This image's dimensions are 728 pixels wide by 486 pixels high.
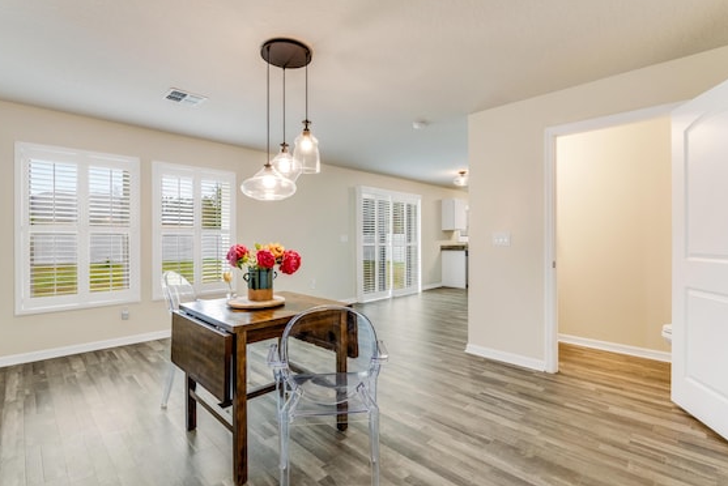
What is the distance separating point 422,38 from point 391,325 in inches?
132

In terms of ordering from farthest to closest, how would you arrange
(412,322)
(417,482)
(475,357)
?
(412,322) → (475,357) → (417,482)

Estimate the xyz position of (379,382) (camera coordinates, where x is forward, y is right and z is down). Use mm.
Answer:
(2770, 123, 1117)

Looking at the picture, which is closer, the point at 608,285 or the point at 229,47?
the point at 229,47

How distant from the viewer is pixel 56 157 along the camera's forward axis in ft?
10.9

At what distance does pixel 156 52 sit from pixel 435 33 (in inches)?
70.9

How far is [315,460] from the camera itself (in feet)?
5.88

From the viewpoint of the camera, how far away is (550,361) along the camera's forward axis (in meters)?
2.95

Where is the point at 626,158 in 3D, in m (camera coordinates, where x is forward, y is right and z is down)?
(3.49, 2.61, -0.84)

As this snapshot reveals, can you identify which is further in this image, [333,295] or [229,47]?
[333,295]

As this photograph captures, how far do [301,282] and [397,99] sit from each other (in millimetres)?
3227

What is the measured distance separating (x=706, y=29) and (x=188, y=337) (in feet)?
11.4

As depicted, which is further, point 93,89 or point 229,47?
point 93,89

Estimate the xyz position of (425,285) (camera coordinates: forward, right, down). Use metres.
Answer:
(7.55, 1.33, 0.93)

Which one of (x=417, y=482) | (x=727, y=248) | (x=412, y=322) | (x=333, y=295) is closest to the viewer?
(x=417, y=482)

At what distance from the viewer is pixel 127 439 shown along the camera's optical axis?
1.94 m

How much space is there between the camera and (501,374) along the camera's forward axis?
9.58 feet

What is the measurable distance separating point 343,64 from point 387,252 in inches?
179

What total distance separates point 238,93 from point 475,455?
121 inches

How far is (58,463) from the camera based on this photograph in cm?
174

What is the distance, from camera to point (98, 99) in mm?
3000

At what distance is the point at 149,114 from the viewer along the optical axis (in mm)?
3364

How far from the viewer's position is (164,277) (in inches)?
96.7
